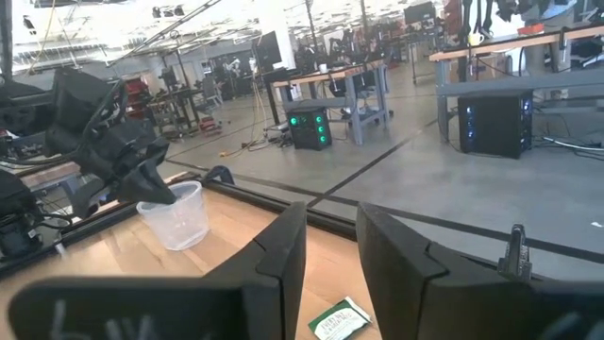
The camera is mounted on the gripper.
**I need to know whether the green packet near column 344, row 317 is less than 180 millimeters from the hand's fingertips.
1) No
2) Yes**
1)

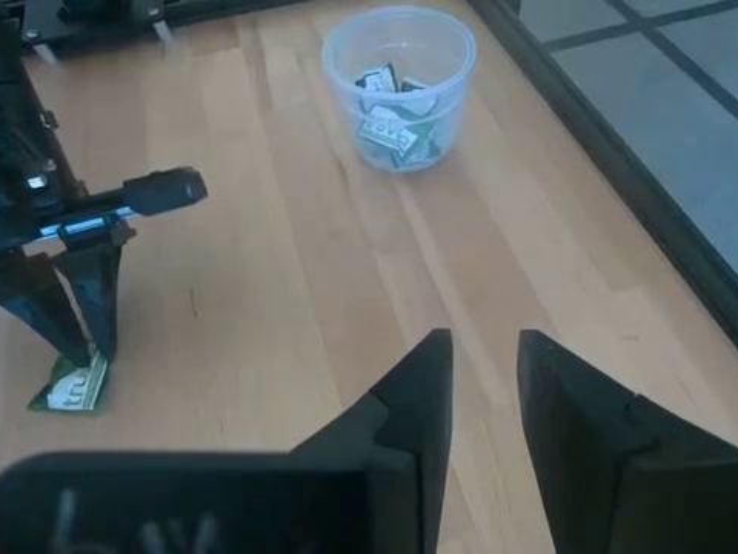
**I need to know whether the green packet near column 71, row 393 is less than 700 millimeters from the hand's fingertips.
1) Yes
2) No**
1)

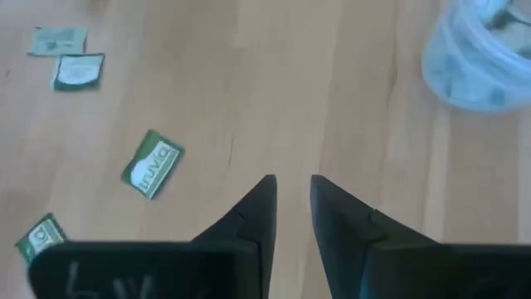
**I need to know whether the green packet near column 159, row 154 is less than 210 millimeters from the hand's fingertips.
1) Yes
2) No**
1)

